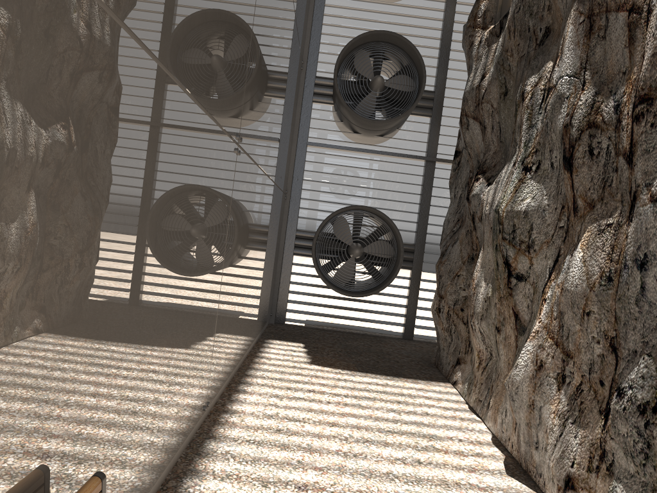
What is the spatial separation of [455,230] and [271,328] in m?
3.89

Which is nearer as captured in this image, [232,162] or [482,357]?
[232,162]

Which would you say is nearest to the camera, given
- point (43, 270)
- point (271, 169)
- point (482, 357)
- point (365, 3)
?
point (43, 270)

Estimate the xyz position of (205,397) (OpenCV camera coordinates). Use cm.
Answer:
(-108, 133, 501)

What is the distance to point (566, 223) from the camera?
16.1 ft

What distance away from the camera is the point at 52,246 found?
6.05 feet

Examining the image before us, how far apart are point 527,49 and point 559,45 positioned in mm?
916

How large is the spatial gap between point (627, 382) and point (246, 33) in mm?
3883

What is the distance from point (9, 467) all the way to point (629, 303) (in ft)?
11.6

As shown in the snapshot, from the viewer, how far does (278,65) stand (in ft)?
23.8

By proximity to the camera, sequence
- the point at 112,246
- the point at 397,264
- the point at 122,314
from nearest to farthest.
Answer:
the point at 112,246
the point at 122,314
the point at 397,264

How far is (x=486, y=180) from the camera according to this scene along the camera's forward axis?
7433 millimetres

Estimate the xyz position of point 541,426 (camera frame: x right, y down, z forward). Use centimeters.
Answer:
(173, 146, 460)

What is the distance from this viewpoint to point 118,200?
7.77ft

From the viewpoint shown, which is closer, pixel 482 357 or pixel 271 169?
pixel 482 357

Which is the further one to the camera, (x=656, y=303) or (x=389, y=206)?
(x=389, y=206)

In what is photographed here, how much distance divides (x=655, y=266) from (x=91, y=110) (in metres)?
3.18

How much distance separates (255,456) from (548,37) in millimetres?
5148

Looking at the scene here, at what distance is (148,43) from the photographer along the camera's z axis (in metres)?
2.49

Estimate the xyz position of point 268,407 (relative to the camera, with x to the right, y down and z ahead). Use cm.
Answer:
(-62, 166, 585)

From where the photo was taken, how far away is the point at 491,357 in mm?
6733

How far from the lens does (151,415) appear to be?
10.8 feet

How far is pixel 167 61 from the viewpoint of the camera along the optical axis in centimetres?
278
